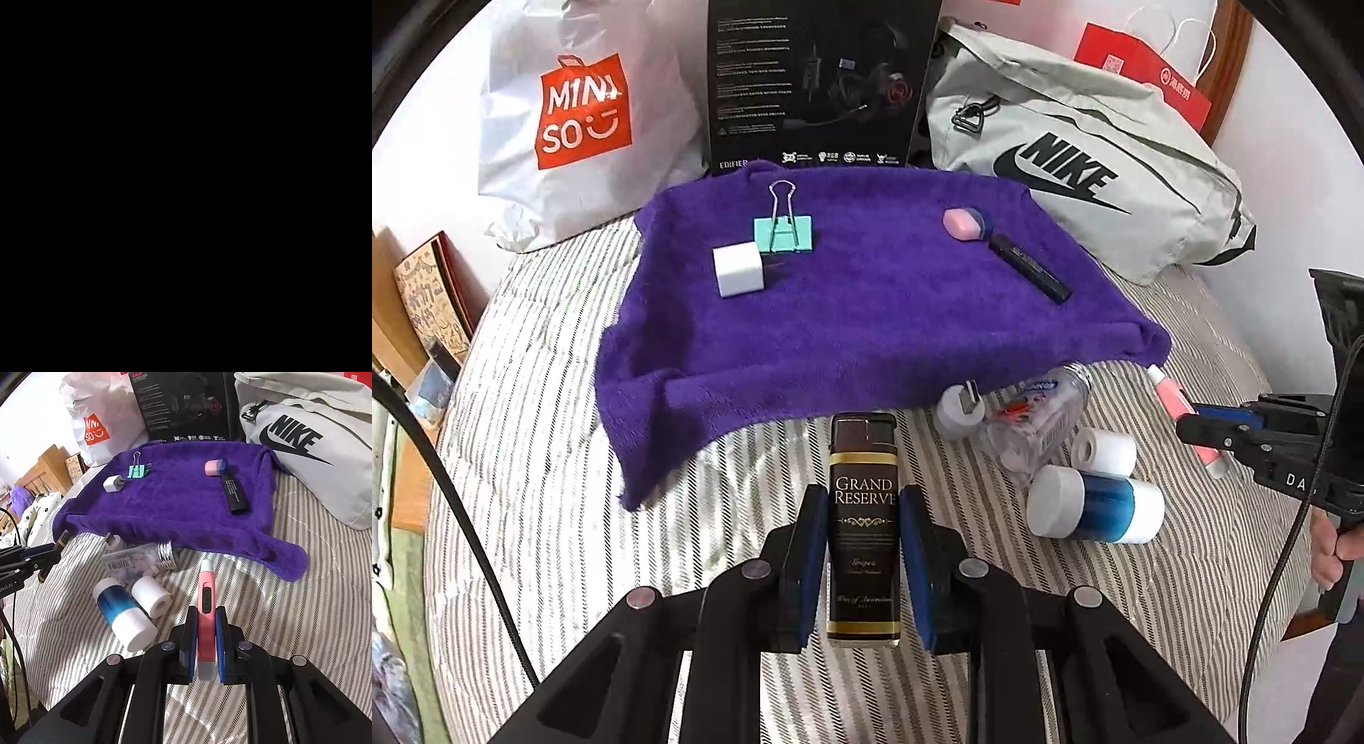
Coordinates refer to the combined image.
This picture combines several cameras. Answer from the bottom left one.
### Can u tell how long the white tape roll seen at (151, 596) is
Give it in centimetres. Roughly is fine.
It comes to about 4 centimetres.

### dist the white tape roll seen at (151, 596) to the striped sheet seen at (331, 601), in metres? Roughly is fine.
Best guess: 0.18 metres.

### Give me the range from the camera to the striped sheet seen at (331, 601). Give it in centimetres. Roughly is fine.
Somewhere near 15 centimetres.

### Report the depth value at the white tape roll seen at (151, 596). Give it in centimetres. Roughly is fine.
15 centimetres from the camera.

